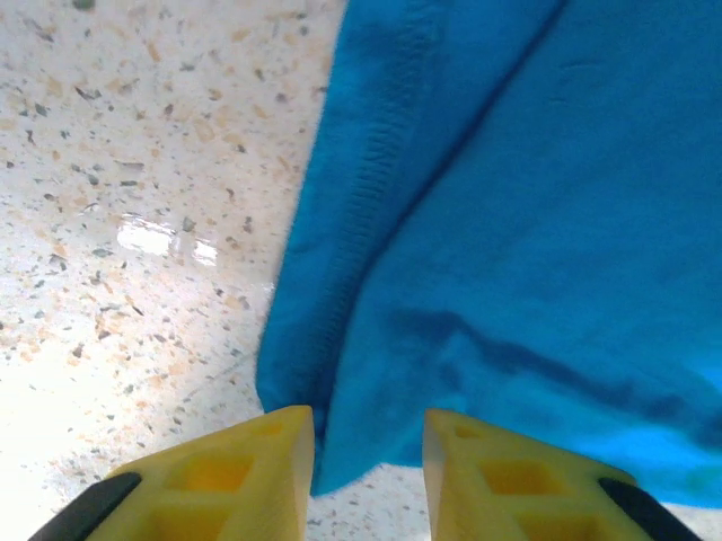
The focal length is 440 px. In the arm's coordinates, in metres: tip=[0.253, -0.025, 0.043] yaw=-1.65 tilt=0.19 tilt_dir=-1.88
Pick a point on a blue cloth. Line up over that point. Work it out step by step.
Blue cloth: at (502, 259)
Where the gripper would land: (345, 336)
Offset right in the picture ≈ 0.044 m
Offset up in the picture ≈ 0.020 m
Picture right, in the arm's axes = (cos(yaw), sin(yaw)) = (cos(-1.65), sin(-1.65)) = (-0.079, -0.997)
Picture up, in the arm's axes = (-sin(yaw), cos(yaw)) = (0.997, -0.079)
Move = offset right · picture right + offset up · picture up = 0.044 · (-0.079, -0.997) + 0.020 · (0.997, -0.079) = (0.016, -0.045) m
Target = tip + move = (0.253, -0.025) + (0.016, -0.045) = (0.269, -0.070) m
Distance to move = √(0.016² + (-0.045)²) = 0.048 m
Lined up before moving (within 0.02 m)? 0.048 ≥ 0.02, so no
